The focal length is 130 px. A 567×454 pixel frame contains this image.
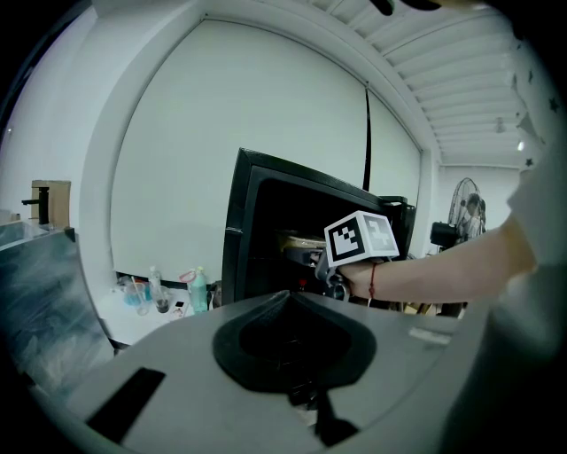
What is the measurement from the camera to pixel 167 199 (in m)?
0.538

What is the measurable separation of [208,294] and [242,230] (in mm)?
751

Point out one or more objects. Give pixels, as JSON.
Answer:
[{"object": "fridge", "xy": [265, 222]}]

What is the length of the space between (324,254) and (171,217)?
0.733m

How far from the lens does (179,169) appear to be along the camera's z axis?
1.774 ft

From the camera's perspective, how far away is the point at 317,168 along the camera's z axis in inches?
32.90

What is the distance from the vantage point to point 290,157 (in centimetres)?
75.4

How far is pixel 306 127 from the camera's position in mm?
765

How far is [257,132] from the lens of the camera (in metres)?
0.659

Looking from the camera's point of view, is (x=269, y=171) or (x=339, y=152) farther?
(x=339, y=152)

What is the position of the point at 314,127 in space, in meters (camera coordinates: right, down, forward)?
(0.199, -0.679, 0.784)

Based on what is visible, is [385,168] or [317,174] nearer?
[317,174]

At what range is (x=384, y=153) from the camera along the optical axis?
3.689 feet

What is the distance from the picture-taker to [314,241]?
0.294m

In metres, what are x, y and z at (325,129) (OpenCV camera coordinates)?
(0.292, -0.702, 0.819)

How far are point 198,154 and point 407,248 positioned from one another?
91.1cm

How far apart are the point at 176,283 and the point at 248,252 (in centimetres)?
86.6

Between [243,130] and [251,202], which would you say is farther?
[243,130]
